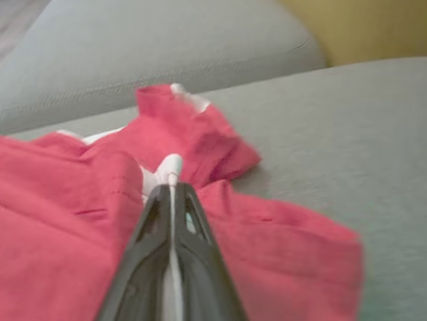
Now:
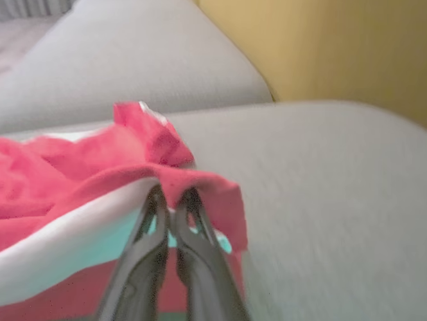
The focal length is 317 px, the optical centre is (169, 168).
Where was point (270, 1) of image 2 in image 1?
out of view
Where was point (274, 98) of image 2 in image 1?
[326, 56]
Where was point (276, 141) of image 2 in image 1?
[371, 123]
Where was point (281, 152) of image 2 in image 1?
[386, 141]
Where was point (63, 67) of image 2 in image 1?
[68, 43]
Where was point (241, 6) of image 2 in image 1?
out of view
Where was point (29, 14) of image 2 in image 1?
out of view
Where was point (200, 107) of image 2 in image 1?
[238, 76]
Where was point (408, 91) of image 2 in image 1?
out of view
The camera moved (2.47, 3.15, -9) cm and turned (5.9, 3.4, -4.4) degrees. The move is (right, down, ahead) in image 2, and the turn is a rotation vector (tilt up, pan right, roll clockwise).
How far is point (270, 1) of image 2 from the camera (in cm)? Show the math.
Same point in image 1: out of view, so can't triangulate
Depth by eye ≈ 60.1 cm
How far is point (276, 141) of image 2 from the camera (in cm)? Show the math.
Same point in image 1: (371, 123)
Lens distortion: small
Without the rotation = (371, 123) rotated by (-5.9, -3.4, 4.4) degrees = (346, 171)
Shift in x = 346 - 276 = 70 px
Pixels from centre = 346 - 169 = 177 px
Depth = (focal length · move right - pixels from centre · move ahead) / shift = (317 · 2.47 - 177 · (-9)) / 70 = (782.99 - (-1593)) / 70 = 2375.99 / 70 = 33.9 cm
